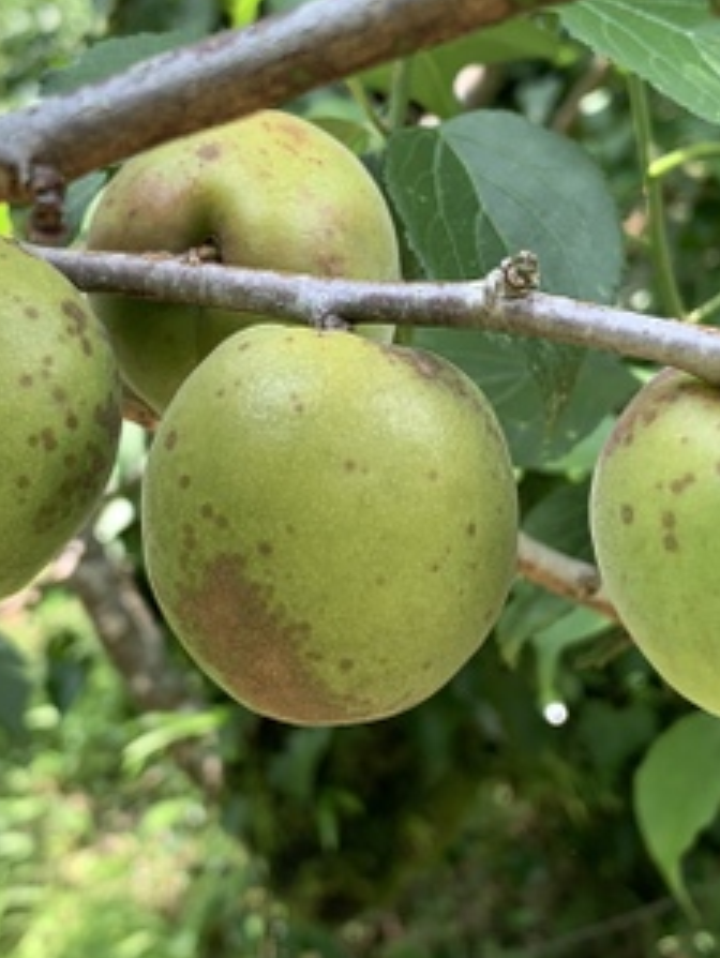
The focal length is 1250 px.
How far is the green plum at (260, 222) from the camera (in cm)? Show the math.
Opposite edges: (100, 321), (367, 168)
True size ≈ 3.8 cm
Size in the image = √((367 − 100)² + (321 − 168)²) = 308 px
Depth = focal length × true size ÷ size in the image = 1250 × 3.8 ÷ 308 = 15.4 cm
